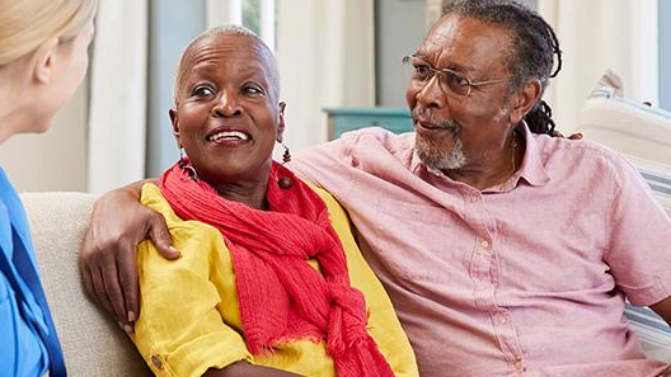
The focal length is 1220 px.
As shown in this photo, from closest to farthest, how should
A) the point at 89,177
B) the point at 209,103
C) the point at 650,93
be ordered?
the point at 209,103
the point at 650,93
the point at 89,177

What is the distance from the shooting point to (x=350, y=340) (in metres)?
1.86

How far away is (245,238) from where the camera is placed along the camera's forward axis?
1869 millimetres

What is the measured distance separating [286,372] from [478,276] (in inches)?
20.5

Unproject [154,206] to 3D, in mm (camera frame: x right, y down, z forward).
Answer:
(-284, 28, 1901)

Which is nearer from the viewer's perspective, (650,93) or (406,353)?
(406,353)

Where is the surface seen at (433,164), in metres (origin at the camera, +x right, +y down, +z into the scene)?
(0.18, -0.04, 2.21)

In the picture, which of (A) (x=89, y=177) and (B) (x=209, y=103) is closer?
(B) (x=209, y=103)

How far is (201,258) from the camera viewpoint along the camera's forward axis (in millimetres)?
1781

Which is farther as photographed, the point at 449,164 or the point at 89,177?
the point at 89,177

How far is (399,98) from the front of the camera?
446cm

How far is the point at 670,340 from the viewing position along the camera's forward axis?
234cm

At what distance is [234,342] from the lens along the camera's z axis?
172cm

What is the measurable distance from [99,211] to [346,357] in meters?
0.45

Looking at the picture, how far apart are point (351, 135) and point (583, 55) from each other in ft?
5.21

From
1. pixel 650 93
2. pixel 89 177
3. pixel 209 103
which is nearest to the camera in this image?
pixel 209 103

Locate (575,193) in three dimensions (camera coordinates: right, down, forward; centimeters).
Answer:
(44, 1, 223)

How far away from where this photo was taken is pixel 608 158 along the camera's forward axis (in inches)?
89.3

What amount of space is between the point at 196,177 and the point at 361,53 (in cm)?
254

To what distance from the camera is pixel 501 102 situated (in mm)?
2252

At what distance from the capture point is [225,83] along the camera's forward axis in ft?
6.40

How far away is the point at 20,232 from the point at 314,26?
126 inches

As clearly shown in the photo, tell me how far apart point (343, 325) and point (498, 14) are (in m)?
0.73
